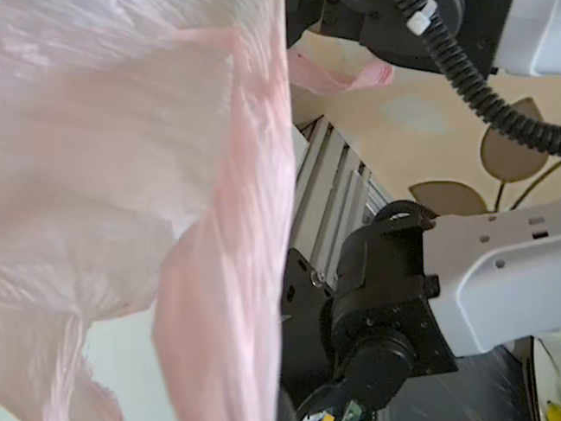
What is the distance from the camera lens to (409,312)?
0.337 m

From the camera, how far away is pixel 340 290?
36.9 centimetres

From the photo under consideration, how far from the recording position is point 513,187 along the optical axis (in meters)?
0.675

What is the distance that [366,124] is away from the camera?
678mm

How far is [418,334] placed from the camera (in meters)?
0.346

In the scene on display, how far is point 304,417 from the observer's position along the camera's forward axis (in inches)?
16.64

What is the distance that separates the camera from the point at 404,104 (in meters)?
0.652

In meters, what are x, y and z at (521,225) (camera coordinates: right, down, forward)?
(0.132, 0.005, 0.333)

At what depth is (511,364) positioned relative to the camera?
74.8 cm

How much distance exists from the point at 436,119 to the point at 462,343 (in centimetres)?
35.7

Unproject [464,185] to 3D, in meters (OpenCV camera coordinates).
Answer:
(0.212, -0.032, 0.690)

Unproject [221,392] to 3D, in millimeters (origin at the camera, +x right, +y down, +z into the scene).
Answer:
(-8, 22, 82)

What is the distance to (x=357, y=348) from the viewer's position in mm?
354
